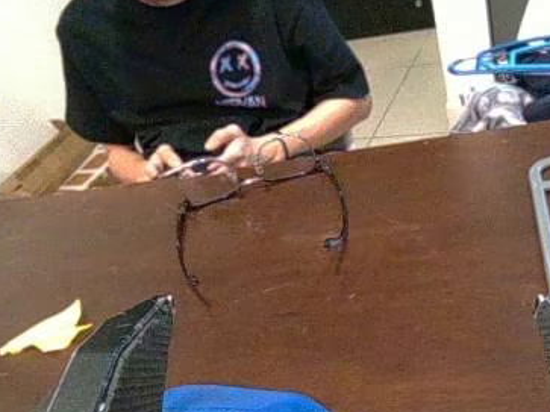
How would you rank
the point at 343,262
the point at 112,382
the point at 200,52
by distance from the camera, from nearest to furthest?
the point at 112,382 → the point at 343,262 → the point at 200,52

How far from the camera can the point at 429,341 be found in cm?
32.5

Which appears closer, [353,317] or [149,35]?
[353,317]

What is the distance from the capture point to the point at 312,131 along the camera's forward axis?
0.913 m

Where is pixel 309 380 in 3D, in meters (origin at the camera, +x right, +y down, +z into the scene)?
(0.018, 0.094, 0.327)

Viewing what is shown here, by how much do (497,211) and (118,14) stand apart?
70.1cm

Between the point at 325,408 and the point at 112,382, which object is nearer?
the point at 112,382

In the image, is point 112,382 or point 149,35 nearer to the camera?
point 112,382

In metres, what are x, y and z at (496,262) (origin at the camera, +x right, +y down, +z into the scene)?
(0.130, 0.033, 0.358)

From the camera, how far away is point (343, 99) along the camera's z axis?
940mm

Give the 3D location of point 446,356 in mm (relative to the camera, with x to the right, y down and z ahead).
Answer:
(89, 78, 313)

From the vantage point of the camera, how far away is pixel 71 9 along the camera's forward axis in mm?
948

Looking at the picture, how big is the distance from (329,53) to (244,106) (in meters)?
0.149

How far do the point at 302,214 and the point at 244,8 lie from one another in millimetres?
527

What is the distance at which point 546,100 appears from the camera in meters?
0.640

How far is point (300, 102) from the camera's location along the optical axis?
0.931 m

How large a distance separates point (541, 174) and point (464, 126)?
0.365m

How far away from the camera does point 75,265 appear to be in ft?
1.682

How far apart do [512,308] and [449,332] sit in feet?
0.121

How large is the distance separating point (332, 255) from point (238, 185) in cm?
14.0

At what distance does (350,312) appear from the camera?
14.25 inches

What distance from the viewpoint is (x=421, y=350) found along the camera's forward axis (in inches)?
12.69

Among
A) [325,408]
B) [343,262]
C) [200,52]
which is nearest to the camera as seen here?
[325,408]
